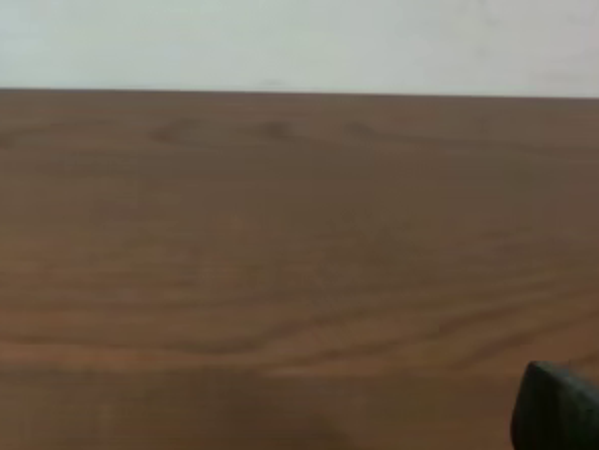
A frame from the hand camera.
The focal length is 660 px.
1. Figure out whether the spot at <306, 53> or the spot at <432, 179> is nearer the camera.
the spot at <432, 179>
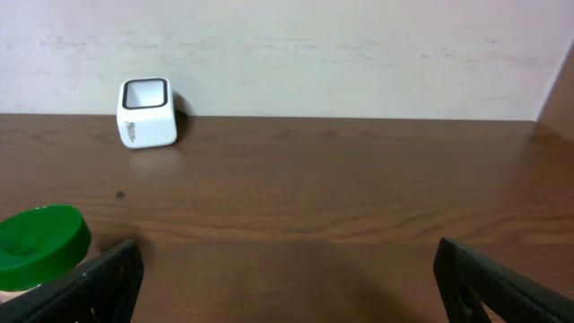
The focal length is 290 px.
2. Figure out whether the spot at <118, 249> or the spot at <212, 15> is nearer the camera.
the spot at <118, 249>
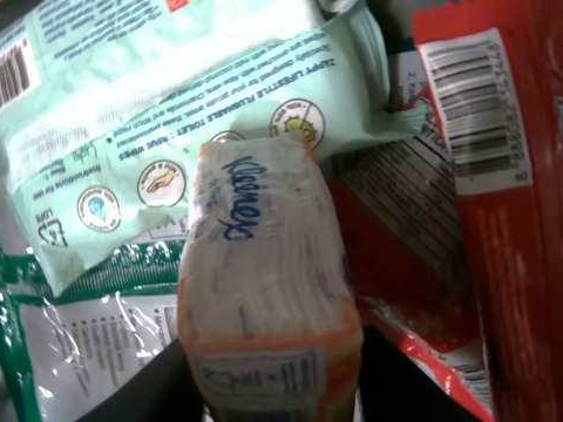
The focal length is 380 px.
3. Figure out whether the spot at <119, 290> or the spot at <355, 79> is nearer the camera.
the spot at <355, 79>
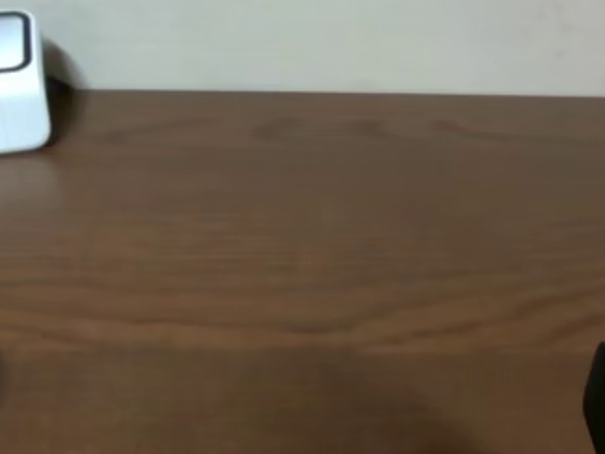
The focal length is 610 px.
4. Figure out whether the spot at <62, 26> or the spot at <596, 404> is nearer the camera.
the spot at <596, 404>
